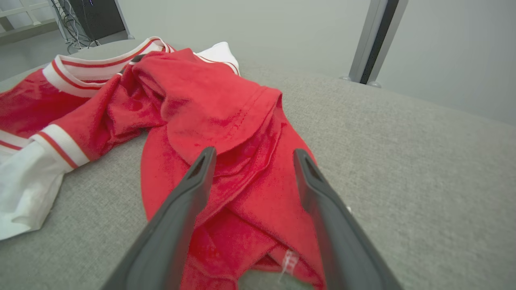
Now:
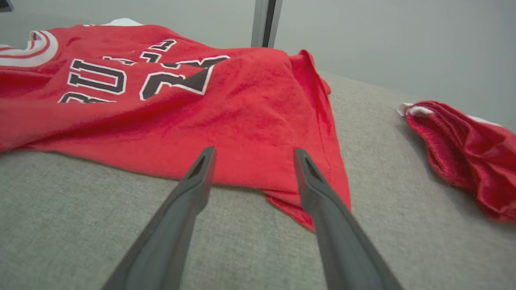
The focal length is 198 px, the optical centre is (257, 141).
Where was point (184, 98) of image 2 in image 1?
moved
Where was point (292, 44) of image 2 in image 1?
[404, 68]
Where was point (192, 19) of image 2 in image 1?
[286, 41]
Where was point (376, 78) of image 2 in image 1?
out of view
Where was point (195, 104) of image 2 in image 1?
moved
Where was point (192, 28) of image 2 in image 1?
[285, 50]
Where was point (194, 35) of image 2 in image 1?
[286, 57]
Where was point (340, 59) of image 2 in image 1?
[471, 88]
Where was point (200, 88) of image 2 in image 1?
moved
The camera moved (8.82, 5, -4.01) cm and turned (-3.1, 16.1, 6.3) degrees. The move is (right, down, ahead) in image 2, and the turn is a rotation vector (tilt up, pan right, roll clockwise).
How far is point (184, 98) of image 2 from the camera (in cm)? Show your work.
In image 1: it moved, so can't triangulate
Estimated depth ≈ 16.0 cm
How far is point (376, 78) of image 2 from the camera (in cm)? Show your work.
In image 1: out of view, so can't triangulate
Estimated depth ≈ 57.5 cm
